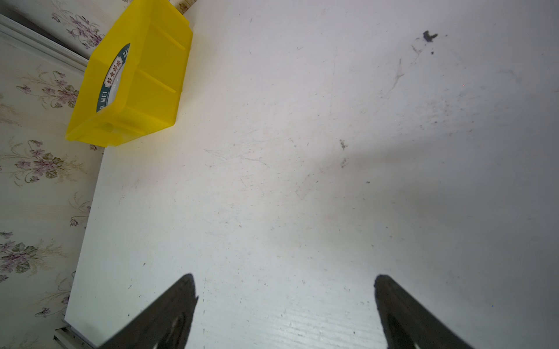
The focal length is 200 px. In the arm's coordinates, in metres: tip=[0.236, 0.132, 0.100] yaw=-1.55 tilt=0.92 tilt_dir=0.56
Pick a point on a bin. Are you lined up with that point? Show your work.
Bin: at (145, 84)
Where the gripper would land, going straight down: (341, 261)
Offset right in the picture ≈ -0.299 m
Offset up in the picture ≈ 0.259 m
Picture right, in the arm's axes = (cos(yaw), sin(yaw)) = (cos(-1.55), sin(-1.55)) = (0.021, -1.000)
Picture up, in the arm's axes = (-sin(yaw), cos(yaw)) = (1.000, 0.021)
Move = offset right · picture right + offset up · picture up = -0.299 · (0.021, -1.000) + 0.259 · (1.000, 0.021) = (0.253, 0.304) m
New position = tip + move = (0.236, 0.132) + (0.253, 0.304) = (0.489, 0.436) m
Distance to move = √(0.253² + 0.304²) = 0.396 m
Lined up (within 0.02 m)? 0.396 ≥ 0.02, so no
